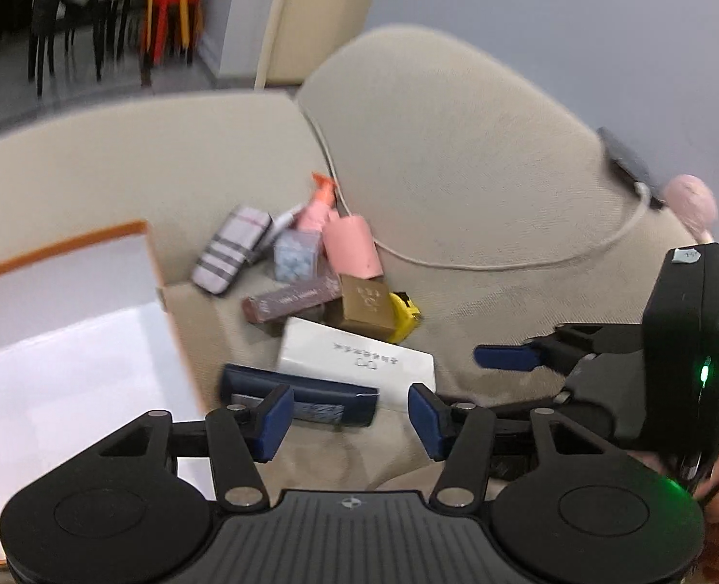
The estimated depth of the point at 401,18 from the camera is 23.5 inches.
Measured from the camera, the point at 406,456 is 13.0 inches away.
As for the point at 80,284 and the point at 121,356, the farther away is the point at 121,356.
The distance from the camera to the point at 418,91 exceeds that to the point at 227,491 by 12.1 inches.
In this image, the depth of the point at 599,279 is roughly 10.3 inches.
